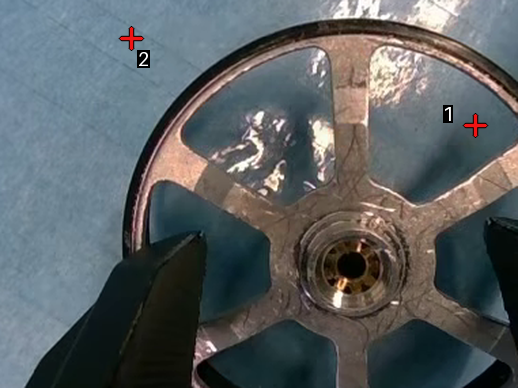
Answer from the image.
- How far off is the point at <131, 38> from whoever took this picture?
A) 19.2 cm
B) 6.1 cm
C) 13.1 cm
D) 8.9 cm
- C
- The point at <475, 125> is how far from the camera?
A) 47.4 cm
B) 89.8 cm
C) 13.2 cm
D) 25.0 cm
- C
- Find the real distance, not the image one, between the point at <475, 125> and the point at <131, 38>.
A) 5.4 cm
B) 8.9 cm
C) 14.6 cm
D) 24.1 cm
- B
